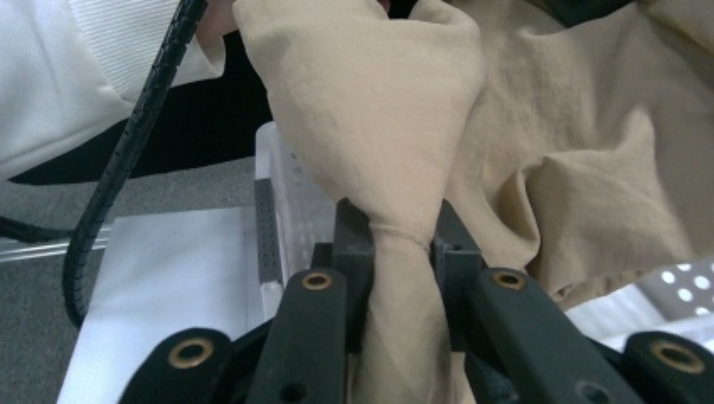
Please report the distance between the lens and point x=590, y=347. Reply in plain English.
From the viewpoint of this photo, point x=590, y=347 is 0.054 metres away.
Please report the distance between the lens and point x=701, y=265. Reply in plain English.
From the viewpoint of this photo, point x=701, y=265 is 0.246 metres away.
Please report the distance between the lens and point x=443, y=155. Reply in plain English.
From the viewpoint of this photo, point x=443, y=155 is 0.098 metres away.
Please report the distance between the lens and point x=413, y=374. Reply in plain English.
From the viewpoint of this photo, point x=413, y=374 is 0.070 metres away.
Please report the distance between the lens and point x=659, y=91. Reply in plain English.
From the viewpoint of this photo, point x=659, y=91 is 0.141 metres away.
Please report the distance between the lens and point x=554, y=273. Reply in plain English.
From the viewpoint of this photo, point x=554, y=273 is 0.153 metres away.
